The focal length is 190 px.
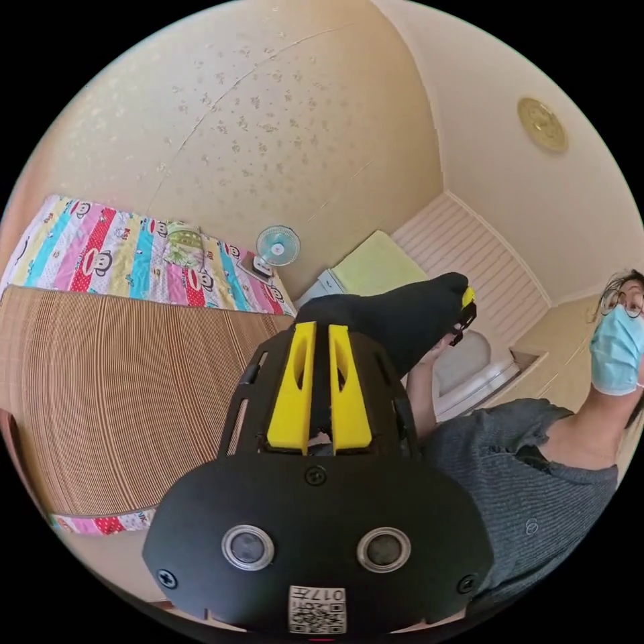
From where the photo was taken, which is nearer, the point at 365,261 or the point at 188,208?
the point at 188,208

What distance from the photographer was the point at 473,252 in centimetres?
184.6

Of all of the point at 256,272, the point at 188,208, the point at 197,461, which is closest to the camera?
the point at 197,461

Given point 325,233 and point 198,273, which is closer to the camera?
point 198,273

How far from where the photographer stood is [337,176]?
4.407ft

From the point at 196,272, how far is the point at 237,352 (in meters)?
0.59

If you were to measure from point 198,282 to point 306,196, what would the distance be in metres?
1.14

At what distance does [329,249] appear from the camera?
2107 mm

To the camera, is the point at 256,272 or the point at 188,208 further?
the point at 256,272

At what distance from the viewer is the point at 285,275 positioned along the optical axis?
207.7cm

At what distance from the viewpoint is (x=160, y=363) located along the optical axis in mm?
531

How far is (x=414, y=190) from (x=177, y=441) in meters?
2.97

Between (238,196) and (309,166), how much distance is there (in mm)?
601

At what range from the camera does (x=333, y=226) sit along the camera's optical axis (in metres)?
1.83

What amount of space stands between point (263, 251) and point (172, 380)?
3.866ft

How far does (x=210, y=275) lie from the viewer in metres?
1.04

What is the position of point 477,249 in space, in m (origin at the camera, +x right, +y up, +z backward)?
(1.940, 1.001, -1.812)

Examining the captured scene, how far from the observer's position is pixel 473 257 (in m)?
1.84

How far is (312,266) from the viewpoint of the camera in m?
2.21

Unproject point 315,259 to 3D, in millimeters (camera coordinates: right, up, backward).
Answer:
(-120, 812, -2127)

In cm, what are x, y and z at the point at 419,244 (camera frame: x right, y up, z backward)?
(125.0, 111.8, -219.2)

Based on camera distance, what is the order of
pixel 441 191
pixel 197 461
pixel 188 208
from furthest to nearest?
pixel 441 191
pixel 188 208
pixel 197 461

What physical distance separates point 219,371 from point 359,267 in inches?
79.23
